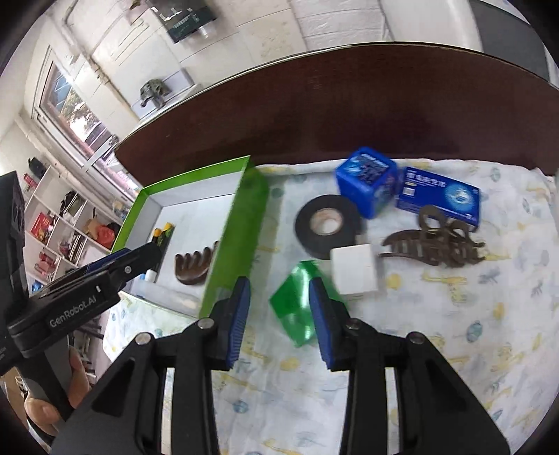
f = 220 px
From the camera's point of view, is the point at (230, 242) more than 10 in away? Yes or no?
No
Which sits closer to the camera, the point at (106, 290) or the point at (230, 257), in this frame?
The point at (106, 290)
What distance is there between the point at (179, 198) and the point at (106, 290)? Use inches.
Around 12.9 in
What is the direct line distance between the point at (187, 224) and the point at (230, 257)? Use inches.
Around 6.8 in
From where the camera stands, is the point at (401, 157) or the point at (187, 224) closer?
The point at (401, 157)
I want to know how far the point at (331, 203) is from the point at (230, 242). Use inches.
Around 4.7 in
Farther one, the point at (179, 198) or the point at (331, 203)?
The point at (179, 198)
